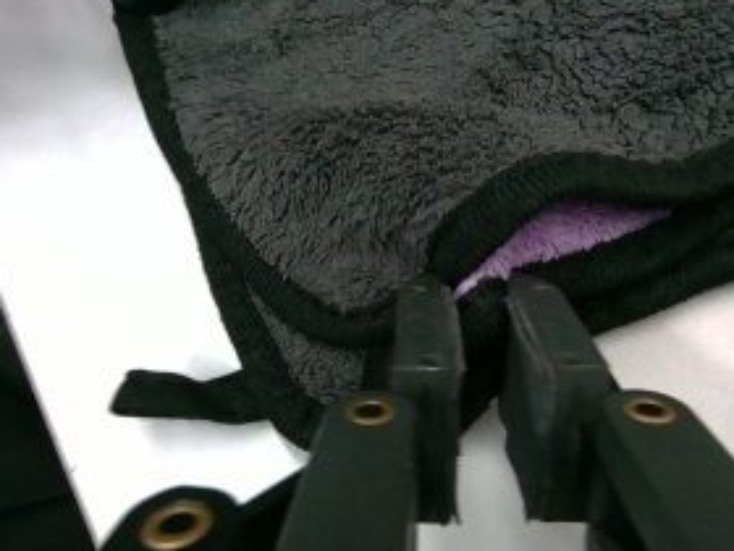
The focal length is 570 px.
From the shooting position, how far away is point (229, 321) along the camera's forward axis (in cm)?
11.8

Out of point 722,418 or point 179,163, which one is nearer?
point 722,418

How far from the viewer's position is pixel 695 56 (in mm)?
97

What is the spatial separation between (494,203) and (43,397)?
123mm

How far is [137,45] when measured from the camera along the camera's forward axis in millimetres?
180

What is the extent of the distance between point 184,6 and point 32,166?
6.9 centimetres

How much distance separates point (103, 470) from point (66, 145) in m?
0.106

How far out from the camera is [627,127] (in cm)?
9.6

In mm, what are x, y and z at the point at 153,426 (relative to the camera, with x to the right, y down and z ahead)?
(-49, 35, 137)

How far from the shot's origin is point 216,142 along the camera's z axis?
147 mm

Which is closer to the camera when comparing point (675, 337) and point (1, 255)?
point (675, 337)

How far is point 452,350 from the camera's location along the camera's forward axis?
0.245ft

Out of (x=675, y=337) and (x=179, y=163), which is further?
(x=179, y=163)

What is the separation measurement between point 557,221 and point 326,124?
2.32 inches

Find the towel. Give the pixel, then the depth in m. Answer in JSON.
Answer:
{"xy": [460, 103], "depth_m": 0.117}

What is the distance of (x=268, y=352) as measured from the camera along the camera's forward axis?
10.8 centimetres

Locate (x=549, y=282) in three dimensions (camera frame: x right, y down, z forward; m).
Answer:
(0.031, 0.001, 0.095)

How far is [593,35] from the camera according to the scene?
0.111 m
